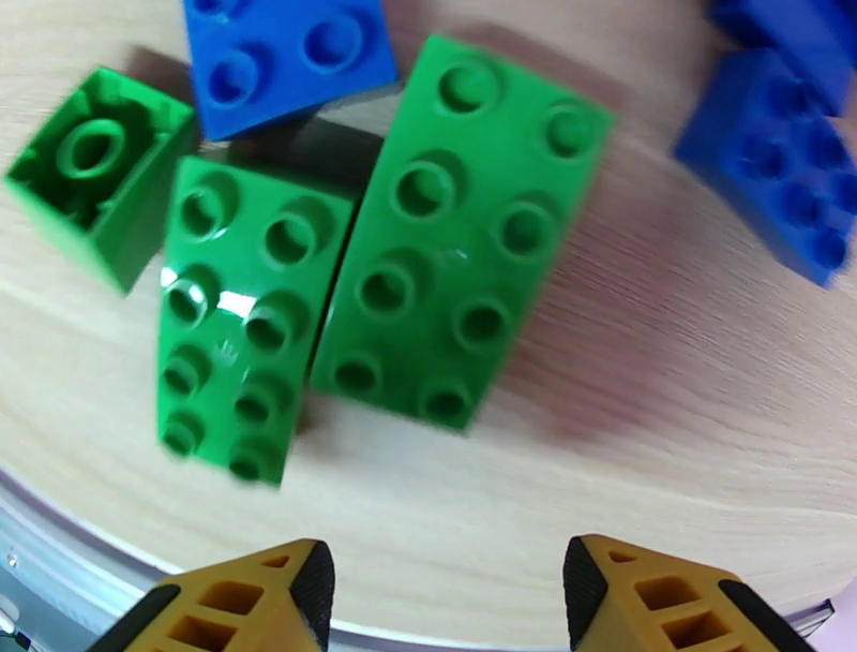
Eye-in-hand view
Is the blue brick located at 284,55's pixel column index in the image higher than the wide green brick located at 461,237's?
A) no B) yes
A) no
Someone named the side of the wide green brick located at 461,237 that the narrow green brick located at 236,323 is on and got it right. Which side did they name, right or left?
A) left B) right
A) left
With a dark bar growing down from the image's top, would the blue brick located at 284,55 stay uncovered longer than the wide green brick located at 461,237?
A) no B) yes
A) no
